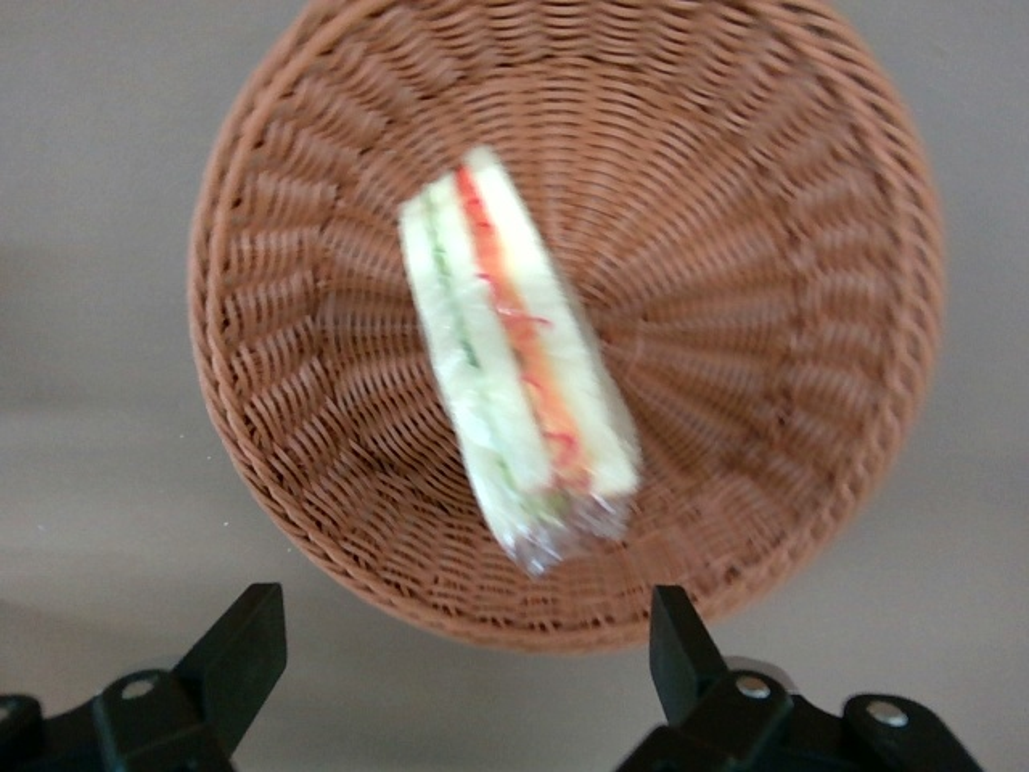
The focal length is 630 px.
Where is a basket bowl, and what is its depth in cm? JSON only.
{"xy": [758, 307], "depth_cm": 27.9}
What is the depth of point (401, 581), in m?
0.287
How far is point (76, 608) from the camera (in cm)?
34.8
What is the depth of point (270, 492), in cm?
26.9
